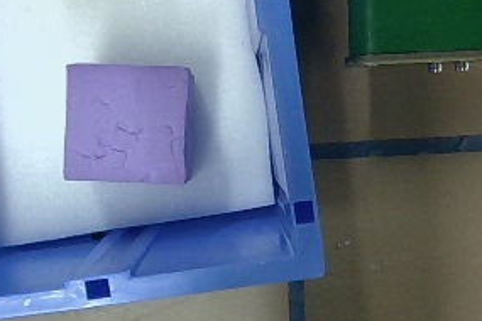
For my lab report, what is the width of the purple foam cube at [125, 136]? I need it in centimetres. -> 5.9 cm
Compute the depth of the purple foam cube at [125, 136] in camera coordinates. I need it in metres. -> 0.390 m
